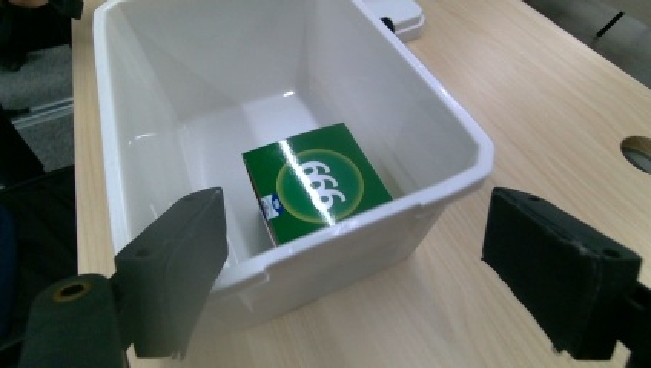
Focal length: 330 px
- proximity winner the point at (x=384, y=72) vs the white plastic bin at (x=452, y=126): The white plastic bin at (x=452, y=126).
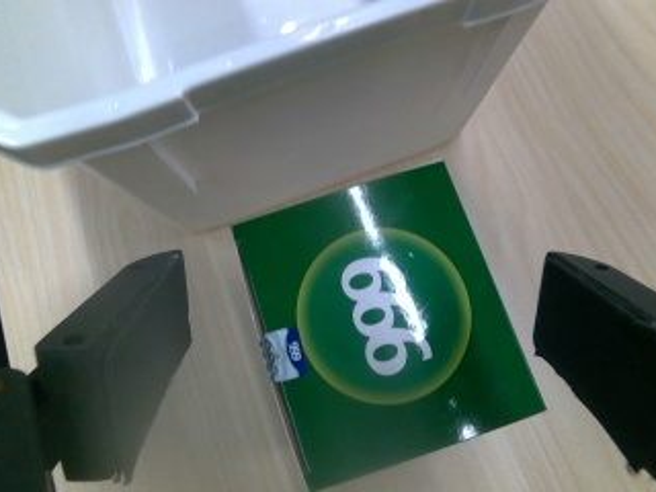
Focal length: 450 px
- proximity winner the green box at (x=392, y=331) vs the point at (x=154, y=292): The point at (x=154, y=292).
